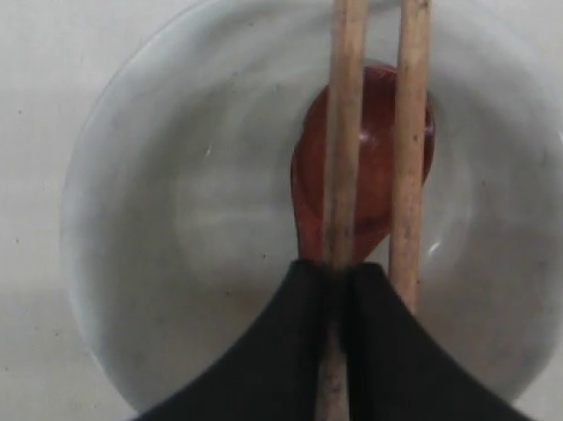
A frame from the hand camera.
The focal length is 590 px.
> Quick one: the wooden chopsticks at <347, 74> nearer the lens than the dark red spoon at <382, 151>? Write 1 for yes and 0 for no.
1
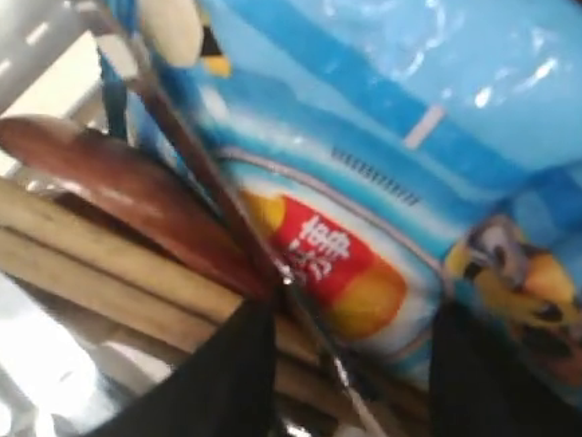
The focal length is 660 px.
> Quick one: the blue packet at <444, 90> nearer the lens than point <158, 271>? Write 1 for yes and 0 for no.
1
